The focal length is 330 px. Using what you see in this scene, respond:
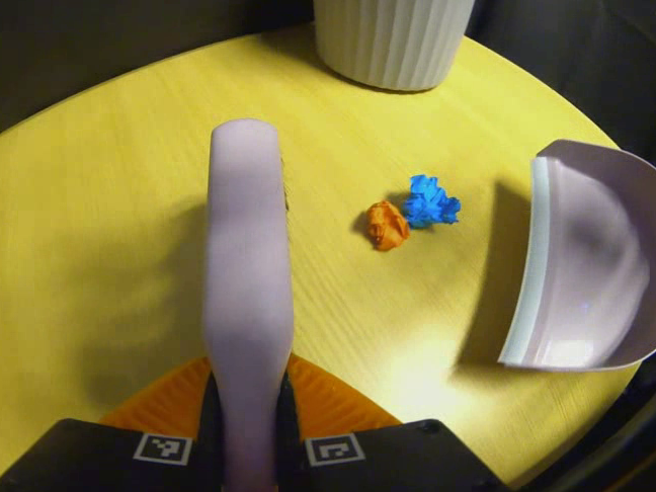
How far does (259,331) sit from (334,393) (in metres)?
0.044

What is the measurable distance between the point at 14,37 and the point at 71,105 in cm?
13.3

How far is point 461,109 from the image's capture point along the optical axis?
12.85 inches

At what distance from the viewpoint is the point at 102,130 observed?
0.249 meters

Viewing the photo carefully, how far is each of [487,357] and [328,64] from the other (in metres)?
0.363

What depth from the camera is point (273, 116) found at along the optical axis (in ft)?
0.921

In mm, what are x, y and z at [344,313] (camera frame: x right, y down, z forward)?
(13, 51, 214)

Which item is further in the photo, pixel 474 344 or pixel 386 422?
pixel 474 344

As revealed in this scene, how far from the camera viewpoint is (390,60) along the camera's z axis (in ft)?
0.914

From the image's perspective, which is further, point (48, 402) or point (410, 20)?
point (410, 20)

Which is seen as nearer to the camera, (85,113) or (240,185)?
(240,185)

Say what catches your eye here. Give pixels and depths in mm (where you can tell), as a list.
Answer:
- lilac dustpan (594, 258)
- blue paper ball (430, 201): 235 mm
- orange paper ball (387, 224): 231 mm
- lilac broom (247, 243): 121 mm
- yellow desktop (53, 263): 187 mm

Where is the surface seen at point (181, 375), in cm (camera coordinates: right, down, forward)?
(-6.0, 6.7, 12.2)

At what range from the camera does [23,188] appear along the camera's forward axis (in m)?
0.208

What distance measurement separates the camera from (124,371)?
17.1 centimetres

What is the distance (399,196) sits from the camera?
26.0 centimetres

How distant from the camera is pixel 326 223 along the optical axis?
9.46 inches

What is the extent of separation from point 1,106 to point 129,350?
356 millimetres
